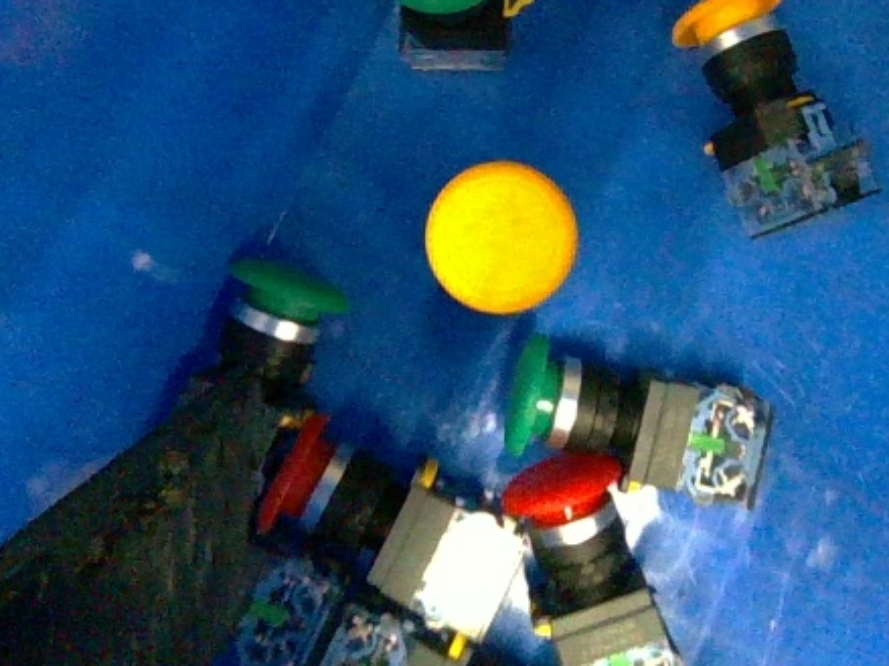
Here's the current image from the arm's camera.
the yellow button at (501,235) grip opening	1.5 in
